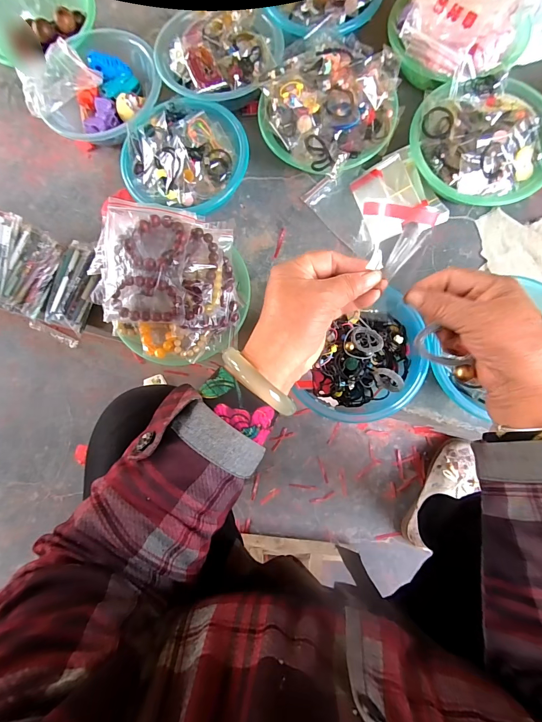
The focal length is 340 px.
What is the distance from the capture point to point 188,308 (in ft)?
1.631

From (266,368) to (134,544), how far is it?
154 millimetres

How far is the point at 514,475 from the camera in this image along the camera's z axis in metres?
0.251

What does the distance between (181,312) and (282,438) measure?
16.05 inches

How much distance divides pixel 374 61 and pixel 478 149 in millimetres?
226

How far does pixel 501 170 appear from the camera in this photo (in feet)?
1.844

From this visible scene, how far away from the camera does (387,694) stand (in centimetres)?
19.1

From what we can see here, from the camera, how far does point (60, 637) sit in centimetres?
18.2

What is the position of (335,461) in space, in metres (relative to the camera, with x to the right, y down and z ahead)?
(0.145, 0.224, 0.756)

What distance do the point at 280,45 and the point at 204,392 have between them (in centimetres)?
72.0

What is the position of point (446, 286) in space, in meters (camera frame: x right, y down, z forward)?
(0.145, -0.061, 0.280)

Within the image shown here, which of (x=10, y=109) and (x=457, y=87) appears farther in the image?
(x=10, y=109)

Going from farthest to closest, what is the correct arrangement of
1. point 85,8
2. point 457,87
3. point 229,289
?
point 85,8, point 457,87, point 229,289

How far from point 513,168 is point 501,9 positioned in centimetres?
23.3

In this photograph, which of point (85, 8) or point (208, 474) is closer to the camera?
point (208, 474)

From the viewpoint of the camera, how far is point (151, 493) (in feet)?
0.799

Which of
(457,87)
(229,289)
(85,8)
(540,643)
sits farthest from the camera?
(85,8)

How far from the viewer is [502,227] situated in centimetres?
61.2

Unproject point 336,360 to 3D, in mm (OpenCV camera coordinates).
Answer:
(106, 0, 544)

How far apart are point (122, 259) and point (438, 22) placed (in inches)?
24.84

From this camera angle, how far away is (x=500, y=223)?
2.009ft

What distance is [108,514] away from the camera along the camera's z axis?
244 mm

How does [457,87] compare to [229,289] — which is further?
[457,87]
